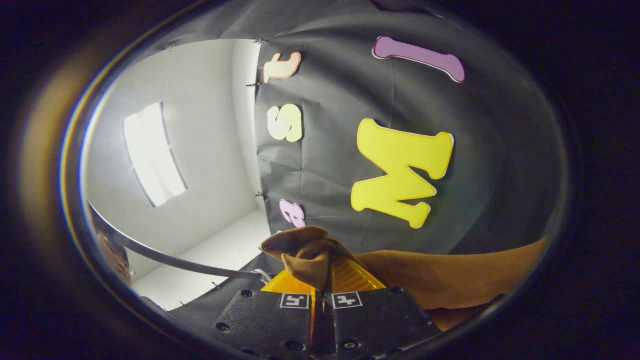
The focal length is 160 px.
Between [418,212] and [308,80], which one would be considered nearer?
[418,212]

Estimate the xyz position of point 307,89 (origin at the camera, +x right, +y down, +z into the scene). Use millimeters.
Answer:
(-62, -465, 585)

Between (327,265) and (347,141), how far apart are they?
51.4 centimetres

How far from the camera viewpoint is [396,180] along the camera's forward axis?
18.10 inches

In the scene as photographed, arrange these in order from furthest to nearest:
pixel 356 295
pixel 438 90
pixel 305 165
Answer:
pixel 305 165 → pixel 438 90 → pixel 356 295

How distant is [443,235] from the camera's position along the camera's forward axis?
1.310 ft

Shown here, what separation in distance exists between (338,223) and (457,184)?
0.51m

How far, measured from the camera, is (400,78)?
1.081 ft

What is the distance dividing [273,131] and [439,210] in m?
0.90

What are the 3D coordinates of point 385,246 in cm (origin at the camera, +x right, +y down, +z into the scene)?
(25.7, 28.3, 56.2)

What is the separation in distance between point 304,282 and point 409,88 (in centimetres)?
52.5

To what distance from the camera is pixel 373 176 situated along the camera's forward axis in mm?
519

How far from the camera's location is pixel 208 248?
1.71 metres

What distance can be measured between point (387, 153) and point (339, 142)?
7.83 inches

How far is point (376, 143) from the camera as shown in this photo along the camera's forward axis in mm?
466

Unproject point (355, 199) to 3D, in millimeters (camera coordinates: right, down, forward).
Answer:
(128, 65, 593)

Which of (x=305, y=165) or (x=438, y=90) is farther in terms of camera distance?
(x=305, y=165)

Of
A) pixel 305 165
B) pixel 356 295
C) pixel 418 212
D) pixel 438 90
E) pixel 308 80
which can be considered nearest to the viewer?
pixel 356 295

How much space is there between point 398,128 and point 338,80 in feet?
0.97

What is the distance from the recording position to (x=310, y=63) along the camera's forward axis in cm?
49.8

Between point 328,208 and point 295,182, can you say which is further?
point 295,182

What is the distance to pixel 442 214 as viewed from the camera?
39.1cm

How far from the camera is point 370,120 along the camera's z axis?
0.45 metres
